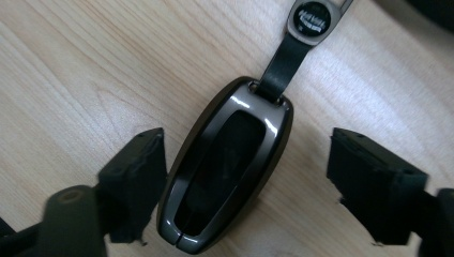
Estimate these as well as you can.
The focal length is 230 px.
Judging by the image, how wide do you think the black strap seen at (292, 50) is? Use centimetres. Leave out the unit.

1.1

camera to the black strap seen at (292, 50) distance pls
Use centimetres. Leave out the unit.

10.1

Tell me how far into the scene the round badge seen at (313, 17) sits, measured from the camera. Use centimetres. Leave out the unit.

9.9

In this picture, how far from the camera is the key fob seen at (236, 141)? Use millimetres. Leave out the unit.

104

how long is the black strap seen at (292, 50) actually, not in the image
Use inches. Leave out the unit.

1.1

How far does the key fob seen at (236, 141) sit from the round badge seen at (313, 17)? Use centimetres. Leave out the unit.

6.3

